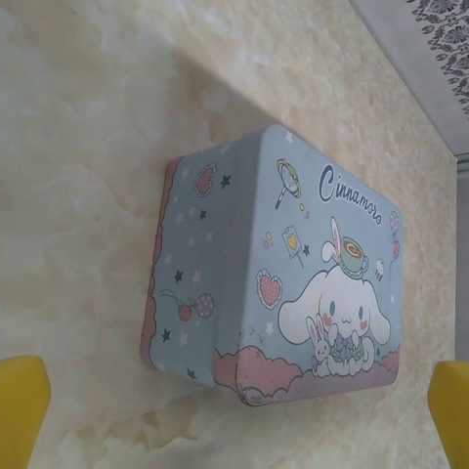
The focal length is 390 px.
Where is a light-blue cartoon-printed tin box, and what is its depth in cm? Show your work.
Position in the image: (274, 295)
Edges: (263, 403), (298, 138)
Size in pixels = √((298 − 263)² + (403 − 138)²) = 267 px
Actual size ≈ 12.6 cm
Depth = focal length × actual size ÷ size in pixels = 390 × 12.6 ÷ 267 = 18.4 cm
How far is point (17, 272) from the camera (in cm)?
16.6
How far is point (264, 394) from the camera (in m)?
0.165
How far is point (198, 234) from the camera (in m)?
0.192
